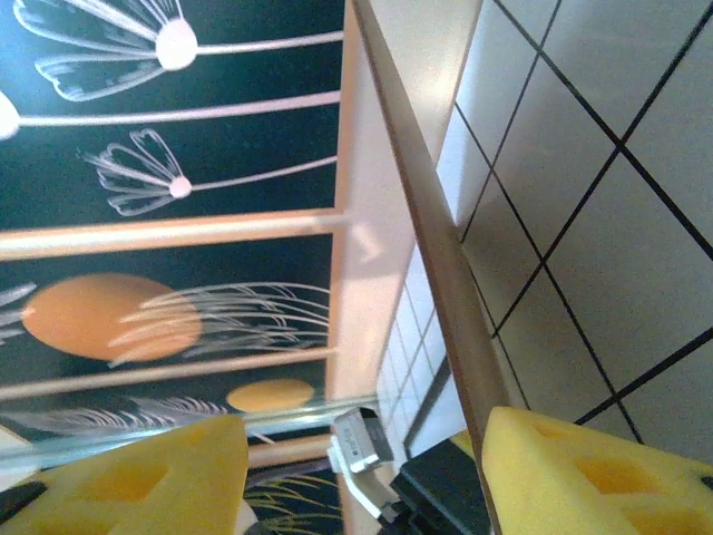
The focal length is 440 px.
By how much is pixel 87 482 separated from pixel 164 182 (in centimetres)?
43.2

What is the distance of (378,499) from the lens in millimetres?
297

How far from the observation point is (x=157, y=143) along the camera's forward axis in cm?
41.2

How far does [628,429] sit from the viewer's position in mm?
243

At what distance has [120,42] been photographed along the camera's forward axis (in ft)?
1.105

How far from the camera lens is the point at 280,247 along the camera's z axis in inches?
22.09

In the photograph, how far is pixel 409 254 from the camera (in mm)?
616

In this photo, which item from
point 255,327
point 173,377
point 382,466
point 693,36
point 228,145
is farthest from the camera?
point 173,377

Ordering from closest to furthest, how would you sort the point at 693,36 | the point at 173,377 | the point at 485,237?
the point at 693,36, the point at 485,237, the point at 173,377

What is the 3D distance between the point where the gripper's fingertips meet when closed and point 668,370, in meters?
0.194

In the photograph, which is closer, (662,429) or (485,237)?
(662,429)

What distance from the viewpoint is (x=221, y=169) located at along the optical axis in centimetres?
44.9

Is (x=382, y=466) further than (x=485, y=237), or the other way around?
(x=485, y=237)

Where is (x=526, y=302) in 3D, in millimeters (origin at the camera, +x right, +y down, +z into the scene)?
(130, 23, 336)

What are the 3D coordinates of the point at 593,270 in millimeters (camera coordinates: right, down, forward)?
(140, -1, 259)

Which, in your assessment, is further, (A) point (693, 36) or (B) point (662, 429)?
(B) point (662, 429)

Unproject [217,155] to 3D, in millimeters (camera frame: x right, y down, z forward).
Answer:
(-137, -116, 435)

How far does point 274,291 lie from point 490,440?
56.1cm

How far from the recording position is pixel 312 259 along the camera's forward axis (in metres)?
0.589

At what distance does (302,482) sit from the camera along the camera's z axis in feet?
3.055

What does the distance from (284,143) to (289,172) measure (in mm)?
37

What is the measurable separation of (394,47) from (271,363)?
598 mm

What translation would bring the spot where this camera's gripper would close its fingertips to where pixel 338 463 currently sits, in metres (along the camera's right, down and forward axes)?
(-0.016, 0.109, 0.237)

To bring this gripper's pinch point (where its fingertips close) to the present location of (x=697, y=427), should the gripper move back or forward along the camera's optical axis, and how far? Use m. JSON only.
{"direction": "forward", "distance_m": 0.108}

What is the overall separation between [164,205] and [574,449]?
18.92 inches

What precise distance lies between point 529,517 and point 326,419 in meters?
0.973

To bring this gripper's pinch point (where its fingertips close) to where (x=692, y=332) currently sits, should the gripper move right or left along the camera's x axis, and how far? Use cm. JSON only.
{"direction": "right", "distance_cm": 15.2}
